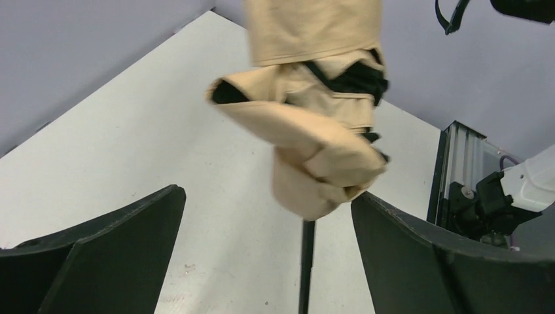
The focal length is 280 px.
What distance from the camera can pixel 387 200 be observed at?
57.5cm

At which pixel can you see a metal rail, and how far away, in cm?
(458, 170), 66.8 cm

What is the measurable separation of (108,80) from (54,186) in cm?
25.4

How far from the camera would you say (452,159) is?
68.3 cm

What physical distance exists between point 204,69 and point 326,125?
616mm

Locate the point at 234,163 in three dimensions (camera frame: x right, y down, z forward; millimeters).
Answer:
(-78, 6, 540)

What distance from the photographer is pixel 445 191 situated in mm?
623

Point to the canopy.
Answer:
(307, 111)

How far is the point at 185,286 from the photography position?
41.1cm

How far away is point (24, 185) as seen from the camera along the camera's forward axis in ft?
1.428

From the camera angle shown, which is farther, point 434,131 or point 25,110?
point 434,131

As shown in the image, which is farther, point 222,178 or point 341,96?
point 222,178

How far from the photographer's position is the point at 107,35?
0.536 meters

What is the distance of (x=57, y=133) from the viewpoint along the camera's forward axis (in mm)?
493

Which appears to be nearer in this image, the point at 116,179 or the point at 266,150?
the point at 116,179

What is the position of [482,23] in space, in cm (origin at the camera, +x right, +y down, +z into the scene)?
(42.4, -28.3, 57.5)

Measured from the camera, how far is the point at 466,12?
0.575 meters

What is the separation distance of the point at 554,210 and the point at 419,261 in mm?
854

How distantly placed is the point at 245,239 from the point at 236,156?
0.162m
